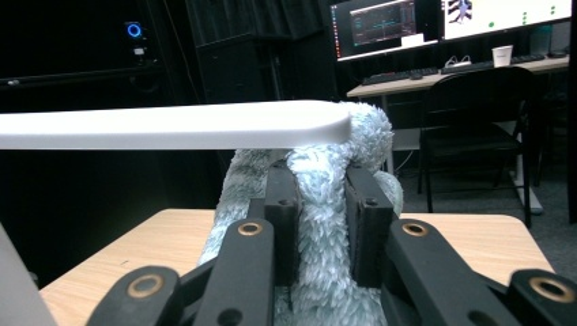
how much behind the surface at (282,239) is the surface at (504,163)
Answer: The gap is 165.8 centimetres.
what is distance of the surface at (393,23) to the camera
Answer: Looks like 177.9 centimetres.
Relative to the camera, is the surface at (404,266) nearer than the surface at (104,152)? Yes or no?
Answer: yes
